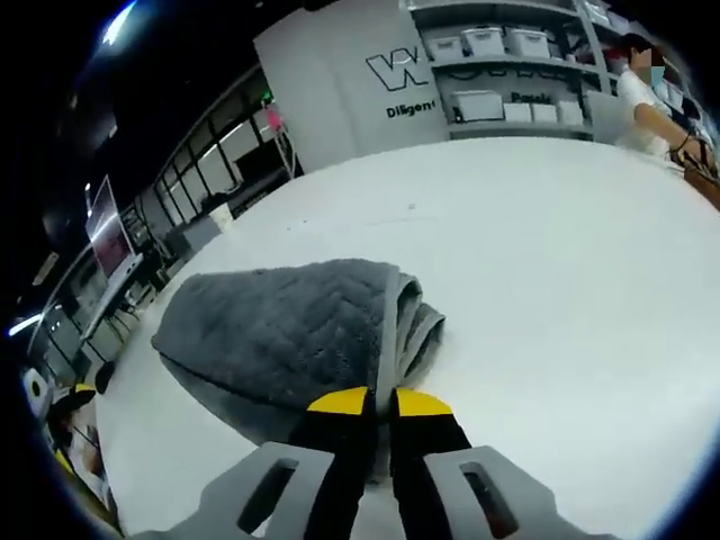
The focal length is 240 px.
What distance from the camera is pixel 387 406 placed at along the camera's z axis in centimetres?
9.7

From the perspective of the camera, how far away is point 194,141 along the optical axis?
3012 mm

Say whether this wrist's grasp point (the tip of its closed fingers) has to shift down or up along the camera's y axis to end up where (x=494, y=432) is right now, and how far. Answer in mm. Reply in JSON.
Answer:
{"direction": "down", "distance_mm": 27}

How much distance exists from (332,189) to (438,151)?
342 mm

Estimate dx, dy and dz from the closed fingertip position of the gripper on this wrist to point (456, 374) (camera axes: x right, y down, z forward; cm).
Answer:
(4.1, 0.3, 0.6)

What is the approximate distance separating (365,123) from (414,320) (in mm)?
2607

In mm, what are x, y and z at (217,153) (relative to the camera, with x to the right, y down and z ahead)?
(-2778, -2275, 3161)

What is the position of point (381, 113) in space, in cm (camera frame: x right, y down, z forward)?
(10.1, -172.7, 202.1)

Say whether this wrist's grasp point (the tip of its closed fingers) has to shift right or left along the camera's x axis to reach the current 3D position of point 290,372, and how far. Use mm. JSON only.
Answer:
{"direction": "left", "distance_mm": 63}

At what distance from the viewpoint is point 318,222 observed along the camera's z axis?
41.6cm

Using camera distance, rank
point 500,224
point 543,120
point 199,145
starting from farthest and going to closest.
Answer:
point 199,145 → point 543,120 → point 500,224

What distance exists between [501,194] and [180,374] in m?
0.474

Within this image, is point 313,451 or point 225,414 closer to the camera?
point 313,451

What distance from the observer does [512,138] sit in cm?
58.7

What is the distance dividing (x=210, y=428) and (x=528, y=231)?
1.204 ft

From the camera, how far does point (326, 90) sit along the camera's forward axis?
1.875 metres

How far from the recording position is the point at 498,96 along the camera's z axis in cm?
130.5

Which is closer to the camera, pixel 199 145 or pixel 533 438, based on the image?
pixel 533 438

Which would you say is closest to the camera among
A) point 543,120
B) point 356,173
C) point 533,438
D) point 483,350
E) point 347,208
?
point 533,438

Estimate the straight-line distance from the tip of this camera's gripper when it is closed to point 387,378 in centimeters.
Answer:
2.3

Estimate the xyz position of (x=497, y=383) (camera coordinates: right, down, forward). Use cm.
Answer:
(7.5, 6.2, 11.8)

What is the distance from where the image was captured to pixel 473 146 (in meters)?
0.573

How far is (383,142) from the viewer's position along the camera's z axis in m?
2.235

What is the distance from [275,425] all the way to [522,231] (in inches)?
11.30

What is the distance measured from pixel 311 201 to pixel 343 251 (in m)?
0.324

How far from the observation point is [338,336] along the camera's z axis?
131mm

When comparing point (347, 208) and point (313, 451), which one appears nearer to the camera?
point (313, 451)
